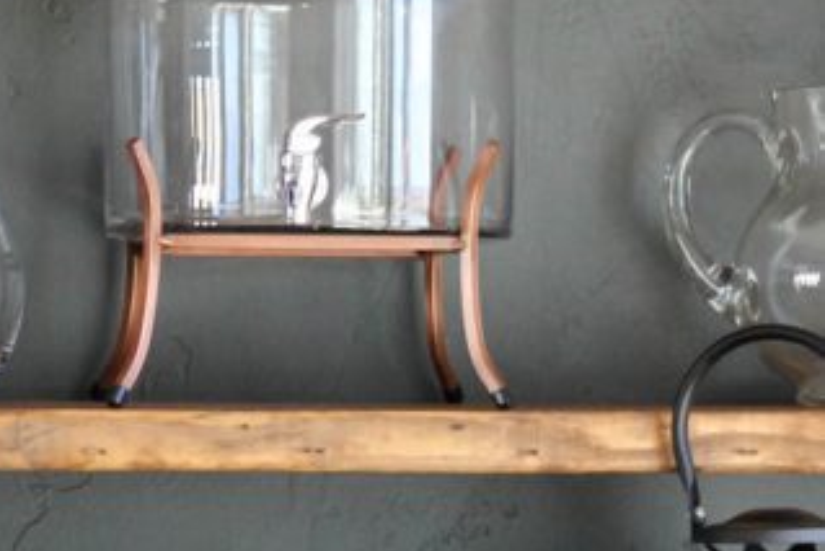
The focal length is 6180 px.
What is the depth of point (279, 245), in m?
3.305
